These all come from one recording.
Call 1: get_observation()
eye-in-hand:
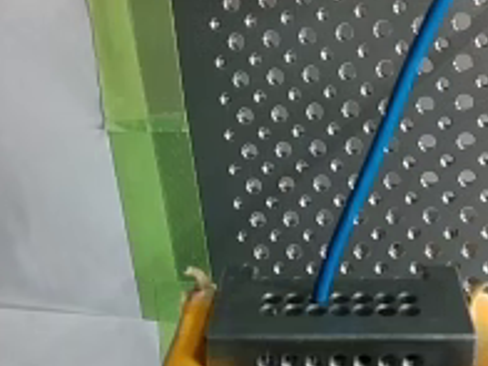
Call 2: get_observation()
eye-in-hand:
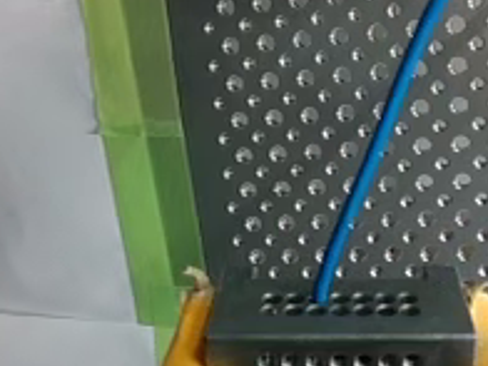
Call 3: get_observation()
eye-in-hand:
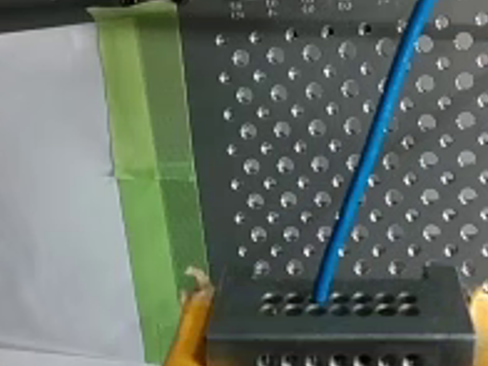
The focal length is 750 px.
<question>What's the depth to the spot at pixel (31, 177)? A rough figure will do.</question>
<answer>48 cm.</answer>
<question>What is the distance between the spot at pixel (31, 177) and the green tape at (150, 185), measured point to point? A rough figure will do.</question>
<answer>8 cm.</answer>
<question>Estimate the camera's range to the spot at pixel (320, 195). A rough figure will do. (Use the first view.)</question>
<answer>42 cm.</answer>
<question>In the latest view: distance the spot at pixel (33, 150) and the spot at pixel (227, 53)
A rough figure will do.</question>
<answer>14 cm.</answer>
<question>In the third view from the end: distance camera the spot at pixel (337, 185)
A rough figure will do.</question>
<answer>41 cm.</answer>
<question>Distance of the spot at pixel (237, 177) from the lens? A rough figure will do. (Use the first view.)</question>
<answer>43 cm.</answer>
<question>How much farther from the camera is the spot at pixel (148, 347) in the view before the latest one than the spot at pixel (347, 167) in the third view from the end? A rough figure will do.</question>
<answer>7 cm.</answer>
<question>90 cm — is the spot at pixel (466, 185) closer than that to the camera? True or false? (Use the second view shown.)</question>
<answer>True.</answer>
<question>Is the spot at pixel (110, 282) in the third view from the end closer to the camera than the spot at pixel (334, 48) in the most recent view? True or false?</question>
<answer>False.</answer>
